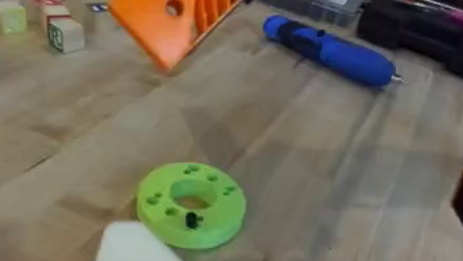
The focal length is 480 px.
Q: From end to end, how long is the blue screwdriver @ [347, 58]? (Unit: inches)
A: ~8.4 in
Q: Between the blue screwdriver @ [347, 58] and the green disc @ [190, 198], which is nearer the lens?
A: the green disc
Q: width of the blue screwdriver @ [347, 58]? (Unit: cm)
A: ~4.3 cm
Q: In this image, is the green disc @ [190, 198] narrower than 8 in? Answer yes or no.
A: yes
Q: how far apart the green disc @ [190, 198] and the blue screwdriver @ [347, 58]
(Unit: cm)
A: ~35.5 cm
